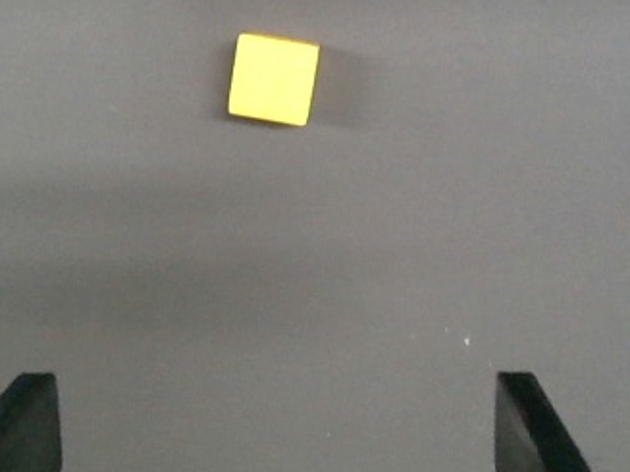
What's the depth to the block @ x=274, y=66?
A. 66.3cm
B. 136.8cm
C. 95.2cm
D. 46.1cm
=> D.
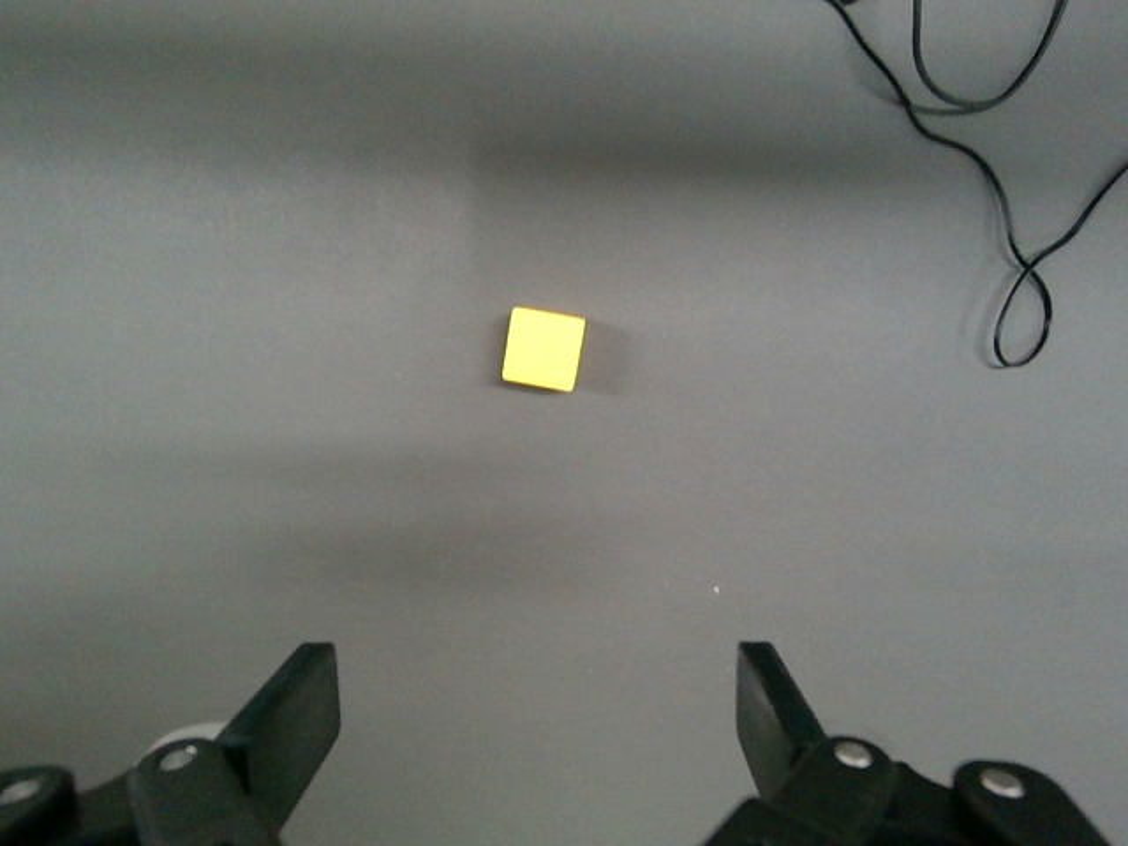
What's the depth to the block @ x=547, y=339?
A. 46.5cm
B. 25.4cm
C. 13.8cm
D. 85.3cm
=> A.
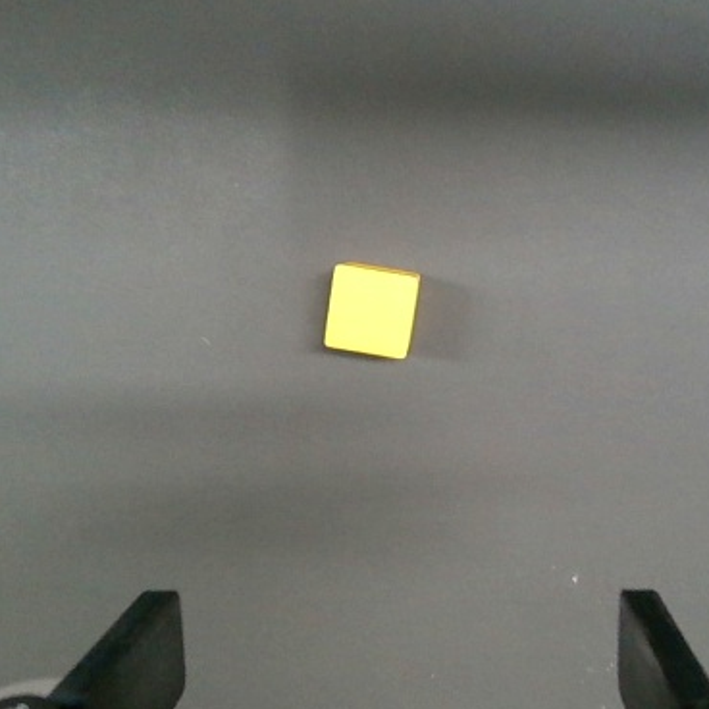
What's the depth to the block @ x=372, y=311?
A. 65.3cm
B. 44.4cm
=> B.
